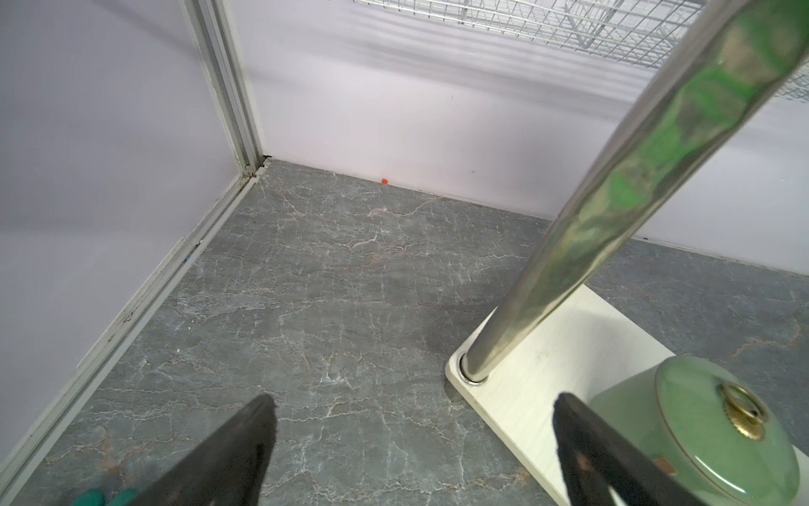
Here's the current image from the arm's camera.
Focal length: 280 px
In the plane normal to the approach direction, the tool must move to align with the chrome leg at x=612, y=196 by 8 centimeters right and 6 centimeters up.
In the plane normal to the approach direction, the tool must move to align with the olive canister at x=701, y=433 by 18 centimeters right and 8 centimeters down.
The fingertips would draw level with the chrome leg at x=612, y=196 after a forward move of 5 centimeters.
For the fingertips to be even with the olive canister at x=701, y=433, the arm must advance 4 centimeters.
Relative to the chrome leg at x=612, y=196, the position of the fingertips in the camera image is lower.
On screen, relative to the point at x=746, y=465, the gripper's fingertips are higher.
